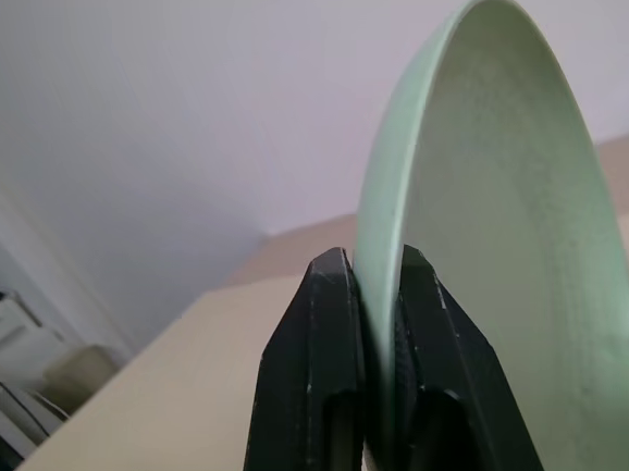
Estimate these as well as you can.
Operator: how far away is the spot at x=374, y=343 from the spot at x=266, y=357
Give it in m.
Robot: about 0.018 meters
Operator: Range to the spot at x=542, y=236, in m?
Robot: about 0.183 meters
Operator: How far into the scene is the spot at x=482, y=382, counting from the camera, in m?
Robot: about 0.060 meters
Operator: Which is nearer in depth, the spot at x=134, y=110 or the spot at x=361, y=289?
Robot: the spot at x=361, y=289
Operator: Does the spot at x=544, y=76 lie farther from the camera than the spot at x=266, y=357? Reply YES or NO.
Robot: YES
